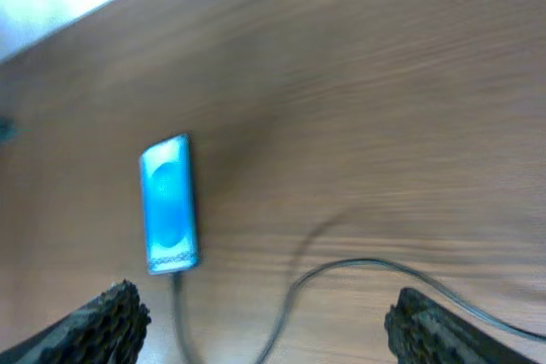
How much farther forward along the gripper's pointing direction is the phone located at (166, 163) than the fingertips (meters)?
roughly 0.305 metres
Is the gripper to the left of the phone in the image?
no
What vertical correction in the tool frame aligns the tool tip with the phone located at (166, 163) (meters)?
down: 0.077 metres
